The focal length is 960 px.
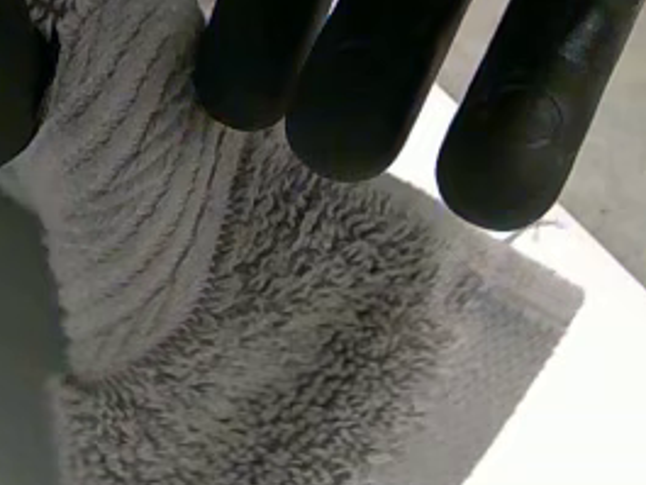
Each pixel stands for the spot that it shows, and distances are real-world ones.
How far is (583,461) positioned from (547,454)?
27 mm

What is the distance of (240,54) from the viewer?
0.444 feet

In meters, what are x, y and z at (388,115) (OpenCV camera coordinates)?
(0.008, -0.016, 0.125)

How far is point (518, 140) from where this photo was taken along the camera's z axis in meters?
0.116

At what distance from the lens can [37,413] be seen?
0.242 meters

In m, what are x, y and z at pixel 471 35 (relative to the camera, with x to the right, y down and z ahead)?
(0.101, -0.144, 0.676)

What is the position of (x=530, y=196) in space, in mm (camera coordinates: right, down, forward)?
(24, -6, 119)

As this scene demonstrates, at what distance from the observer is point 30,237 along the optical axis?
284 mm

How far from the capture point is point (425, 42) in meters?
0.125

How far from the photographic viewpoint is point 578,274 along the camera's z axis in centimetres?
61.1

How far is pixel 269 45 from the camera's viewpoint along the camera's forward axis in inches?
5.32

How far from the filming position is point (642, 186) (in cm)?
66.8

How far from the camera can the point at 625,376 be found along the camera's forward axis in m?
0.541

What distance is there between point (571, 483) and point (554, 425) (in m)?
0.033
